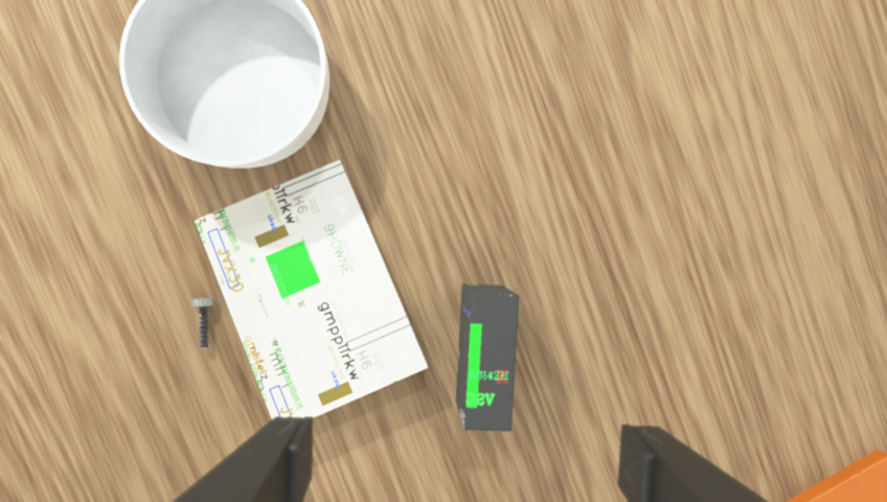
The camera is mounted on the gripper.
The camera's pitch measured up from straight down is 5 degrees.
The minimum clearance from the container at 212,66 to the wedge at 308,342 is 11mm.
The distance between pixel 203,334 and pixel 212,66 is 128mm.
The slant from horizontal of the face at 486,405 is 0 degrees.
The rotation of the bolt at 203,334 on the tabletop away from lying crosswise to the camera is 90 degrees.
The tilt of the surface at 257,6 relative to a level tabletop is 1 degree.
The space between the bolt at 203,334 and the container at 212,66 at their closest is 64mm.
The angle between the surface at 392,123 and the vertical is 90 degrees.
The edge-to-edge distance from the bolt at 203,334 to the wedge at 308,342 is 6mm.
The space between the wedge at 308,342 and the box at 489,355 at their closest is 16mm.
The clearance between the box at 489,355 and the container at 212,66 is 102mm.
